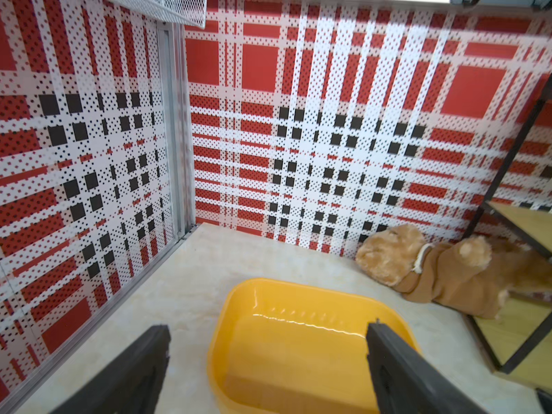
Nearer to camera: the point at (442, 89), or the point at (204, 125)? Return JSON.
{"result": "point at (442, 89)"}
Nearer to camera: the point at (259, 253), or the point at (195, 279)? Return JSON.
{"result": "point at (195, 279)"}
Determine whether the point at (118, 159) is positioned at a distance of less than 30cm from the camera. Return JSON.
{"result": false}
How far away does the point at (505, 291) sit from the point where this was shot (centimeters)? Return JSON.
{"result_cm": 38.1}
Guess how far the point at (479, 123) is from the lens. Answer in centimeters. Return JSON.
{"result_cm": 41.4}
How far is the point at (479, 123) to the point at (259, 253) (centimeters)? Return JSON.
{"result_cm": 45.9}
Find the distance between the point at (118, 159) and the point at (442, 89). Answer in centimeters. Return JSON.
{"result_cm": 55.1}
